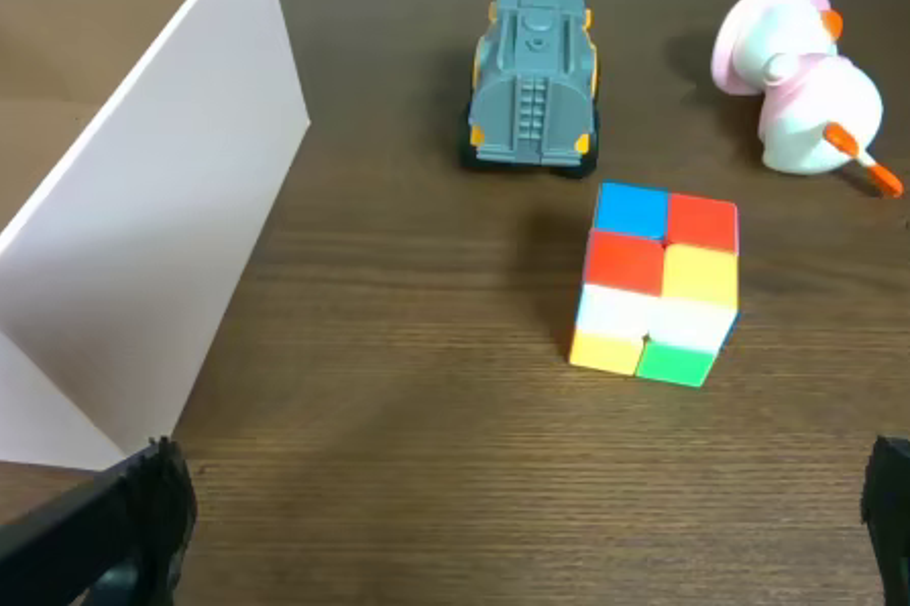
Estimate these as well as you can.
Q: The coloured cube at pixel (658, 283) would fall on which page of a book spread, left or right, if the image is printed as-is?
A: Right
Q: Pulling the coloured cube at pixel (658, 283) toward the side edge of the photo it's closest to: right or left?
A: Right
